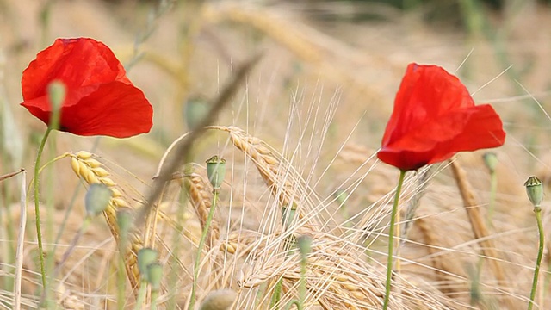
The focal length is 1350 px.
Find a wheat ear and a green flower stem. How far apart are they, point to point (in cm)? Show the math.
Wheat ear: pixel (116, 202), depth ≈ 68.9 cm
Green flower stem: pixel (38, 206), depth ≈ 63.7 cm
Gap in the image plane ≈ 3.1 cm
Depth gap = 68.9 − 63.7 = 5.2 cm
Straight-line distance = √(gap in the image plane² + depth gap²) = √(3.1² + 5.2²) = 6.1 cm
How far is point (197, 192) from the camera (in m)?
0.733
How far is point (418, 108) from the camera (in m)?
0.629
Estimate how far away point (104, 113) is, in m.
0.653
